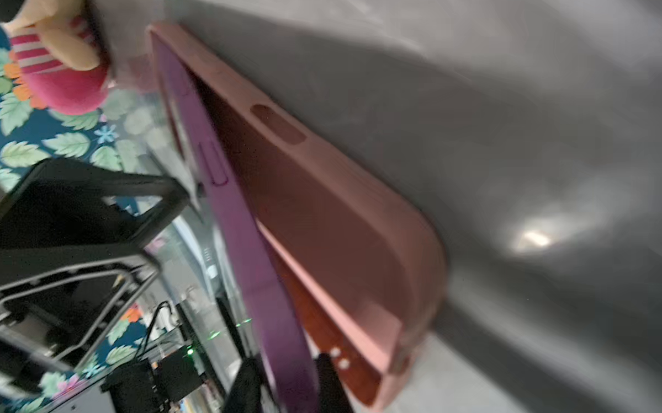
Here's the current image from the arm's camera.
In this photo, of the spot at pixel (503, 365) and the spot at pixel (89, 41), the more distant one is the spot at pixel (89, 41).
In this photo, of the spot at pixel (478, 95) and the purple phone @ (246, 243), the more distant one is the purple phone @ (246, 243).
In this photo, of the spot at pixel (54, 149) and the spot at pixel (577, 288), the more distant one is the spot at pixel (54, 149).
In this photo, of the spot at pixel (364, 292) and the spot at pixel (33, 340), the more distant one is the spot at pixel (33, 340).
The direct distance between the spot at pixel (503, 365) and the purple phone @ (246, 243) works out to 5.6 cm.
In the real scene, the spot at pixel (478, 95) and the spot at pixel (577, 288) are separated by 3.1 cm, point to point.
